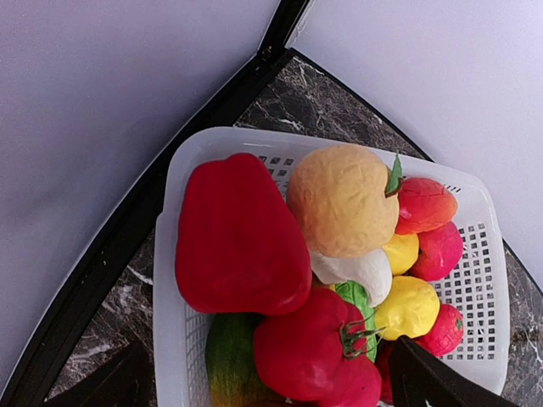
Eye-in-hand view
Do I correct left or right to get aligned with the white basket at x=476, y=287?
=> Right.
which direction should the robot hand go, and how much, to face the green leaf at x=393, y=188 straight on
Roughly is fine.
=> Right 3 inches, up 1 inch.
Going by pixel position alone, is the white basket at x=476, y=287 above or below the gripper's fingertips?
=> In the camera image, the white basket at x=476, y=287 is above the gripper's fingertips.
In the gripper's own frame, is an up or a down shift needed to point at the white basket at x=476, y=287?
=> You'd move down.
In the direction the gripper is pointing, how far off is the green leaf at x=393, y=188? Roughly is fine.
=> 4 inches.
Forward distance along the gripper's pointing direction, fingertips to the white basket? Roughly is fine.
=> 6 inches.
